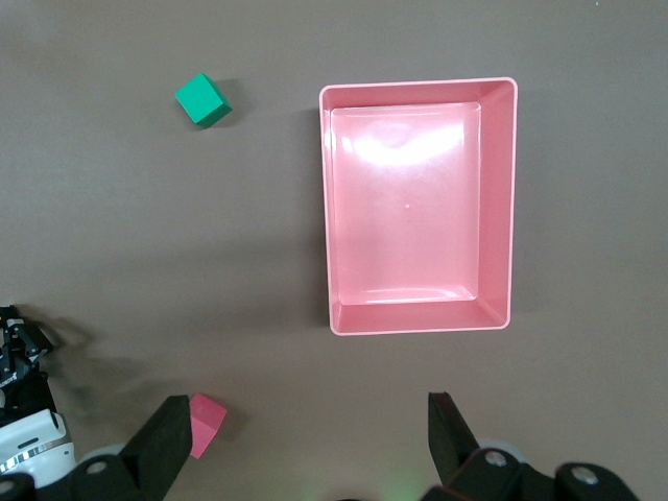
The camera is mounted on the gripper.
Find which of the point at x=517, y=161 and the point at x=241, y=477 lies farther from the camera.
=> point at x=241, y=477
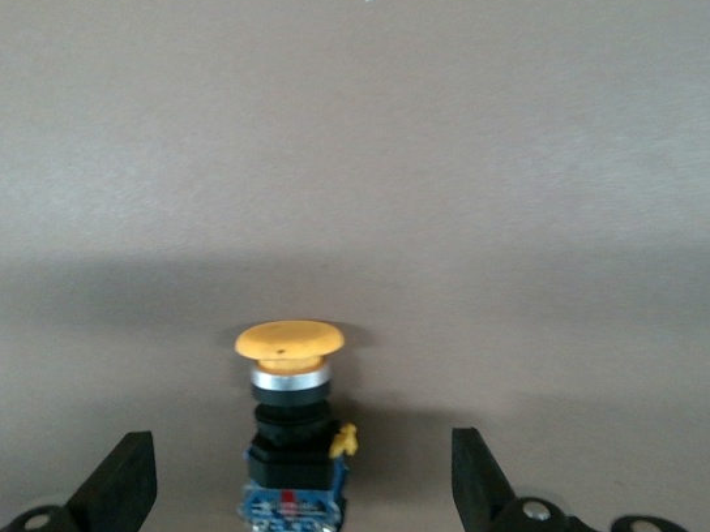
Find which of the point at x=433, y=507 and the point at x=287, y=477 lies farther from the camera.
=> point at x=433, y=507
